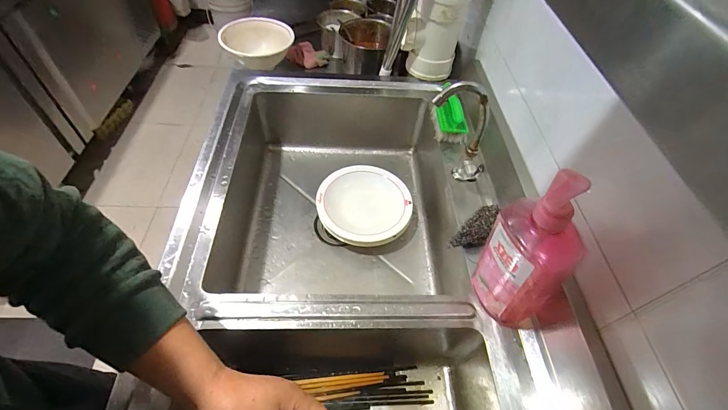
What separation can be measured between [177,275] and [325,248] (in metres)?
0.323

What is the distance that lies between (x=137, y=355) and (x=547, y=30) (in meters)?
0.814

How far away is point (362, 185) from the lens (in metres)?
0.804

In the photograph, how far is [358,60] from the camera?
3.194 feet

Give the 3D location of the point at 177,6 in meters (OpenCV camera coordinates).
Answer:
(-1.190, -1.267, 2.236)

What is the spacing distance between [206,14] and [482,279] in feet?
8.883

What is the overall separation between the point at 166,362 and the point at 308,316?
0.640 ft

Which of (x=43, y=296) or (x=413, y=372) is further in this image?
(x=413, y=372)

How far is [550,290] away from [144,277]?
17.99 inches

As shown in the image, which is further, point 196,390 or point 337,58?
point 337,58

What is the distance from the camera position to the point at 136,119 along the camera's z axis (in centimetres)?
200.6

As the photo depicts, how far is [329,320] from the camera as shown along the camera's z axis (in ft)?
1.619

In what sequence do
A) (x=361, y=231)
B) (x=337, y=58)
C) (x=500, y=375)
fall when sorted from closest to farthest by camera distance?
(x=500, y=375), (x=361, y=231), (x=337, y=58)

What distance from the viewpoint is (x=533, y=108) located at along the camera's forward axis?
35.07 inches

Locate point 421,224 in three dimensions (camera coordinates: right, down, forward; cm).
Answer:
(13.4, 4.5, 81.3)

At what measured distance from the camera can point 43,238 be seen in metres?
0.278

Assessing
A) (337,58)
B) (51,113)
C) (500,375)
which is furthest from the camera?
(51,113)

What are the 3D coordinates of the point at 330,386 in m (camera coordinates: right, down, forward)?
(-0.057, 0.306, 0.592)

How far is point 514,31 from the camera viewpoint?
71.4 cm

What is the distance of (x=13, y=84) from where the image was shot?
131.0 cm

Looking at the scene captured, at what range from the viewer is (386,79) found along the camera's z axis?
0.860 metres

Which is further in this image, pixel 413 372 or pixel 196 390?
pixel 413 372

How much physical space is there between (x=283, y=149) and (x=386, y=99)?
11.84 inches
